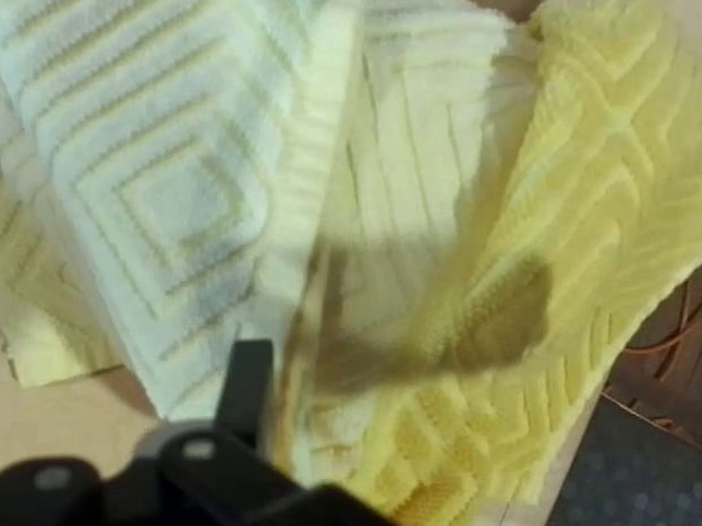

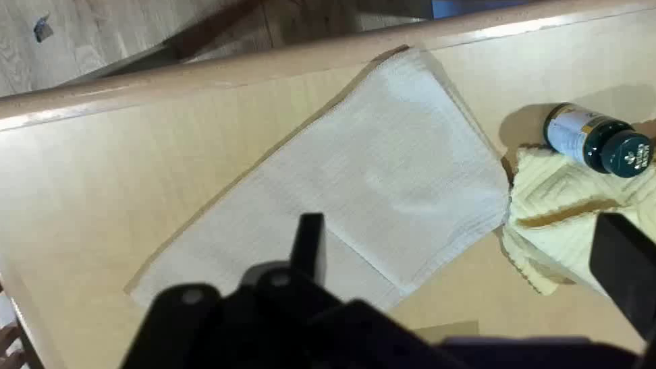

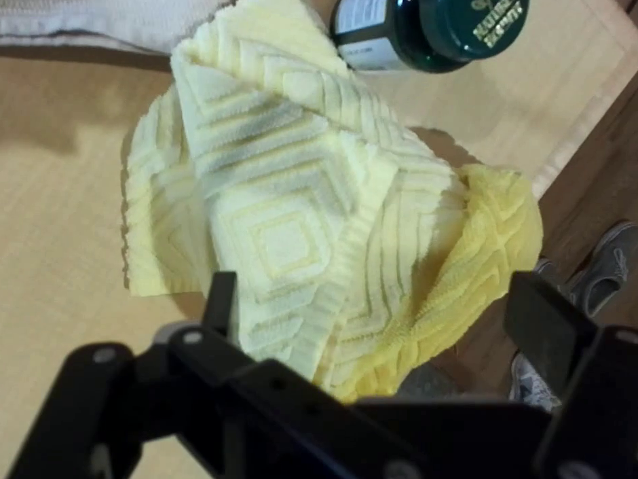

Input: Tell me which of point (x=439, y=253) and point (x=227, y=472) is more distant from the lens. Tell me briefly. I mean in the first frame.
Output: That would be point (x=439, y=253).
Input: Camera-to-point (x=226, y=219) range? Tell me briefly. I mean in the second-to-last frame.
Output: Close to 48.7 cm.
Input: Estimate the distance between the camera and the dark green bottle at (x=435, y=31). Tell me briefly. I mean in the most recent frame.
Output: 19.6 cm, roughly.
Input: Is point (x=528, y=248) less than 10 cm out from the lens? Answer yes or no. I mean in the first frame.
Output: No
